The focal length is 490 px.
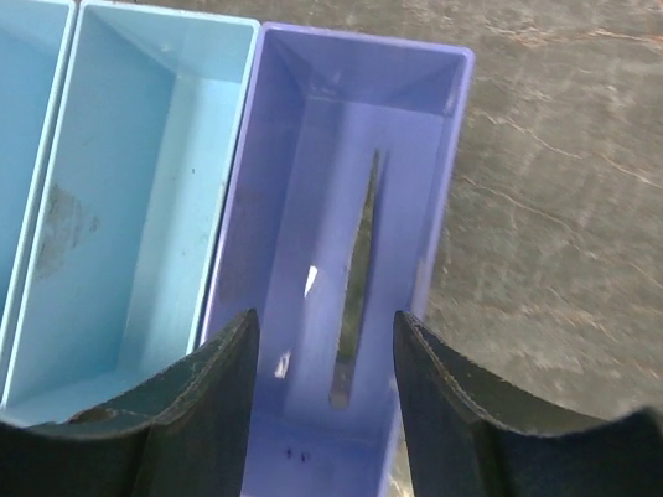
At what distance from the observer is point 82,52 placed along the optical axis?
0.19 metres

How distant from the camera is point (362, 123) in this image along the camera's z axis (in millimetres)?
233

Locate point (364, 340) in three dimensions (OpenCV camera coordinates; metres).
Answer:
(0.016, 0.044, 0.232)

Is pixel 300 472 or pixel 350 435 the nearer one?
pixel 300 472

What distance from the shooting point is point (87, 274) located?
21.5 centimetres

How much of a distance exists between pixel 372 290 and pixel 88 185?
134 mm

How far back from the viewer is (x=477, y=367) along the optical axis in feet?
0.32

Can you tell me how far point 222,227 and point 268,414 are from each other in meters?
0.11

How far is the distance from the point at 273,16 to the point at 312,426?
20.6cm

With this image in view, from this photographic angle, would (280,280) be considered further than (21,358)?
Yes

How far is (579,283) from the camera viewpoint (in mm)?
218

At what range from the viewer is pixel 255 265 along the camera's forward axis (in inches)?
8.31

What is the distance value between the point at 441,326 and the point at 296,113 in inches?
4.76

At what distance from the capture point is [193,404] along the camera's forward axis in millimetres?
79

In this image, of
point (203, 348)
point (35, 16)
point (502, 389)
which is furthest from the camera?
point (35, 16)

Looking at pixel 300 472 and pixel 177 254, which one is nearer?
pixel 300 472

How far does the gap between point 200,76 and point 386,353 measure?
0.548 ft

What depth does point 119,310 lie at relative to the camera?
9.65 inches

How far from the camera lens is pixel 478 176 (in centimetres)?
22.7

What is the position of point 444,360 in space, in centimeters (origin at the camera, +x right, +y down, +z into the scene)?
(2.4, 2.3, 10.1)

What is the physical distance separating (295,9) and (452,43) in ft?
0.26

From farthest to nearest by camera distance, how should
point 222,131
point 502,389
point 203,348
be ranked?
point 222,131
point 203,348
point 502,389

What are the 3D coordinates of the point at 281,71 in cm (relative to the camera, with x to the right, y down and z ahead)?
(-2.0, -7.0, 19.3)
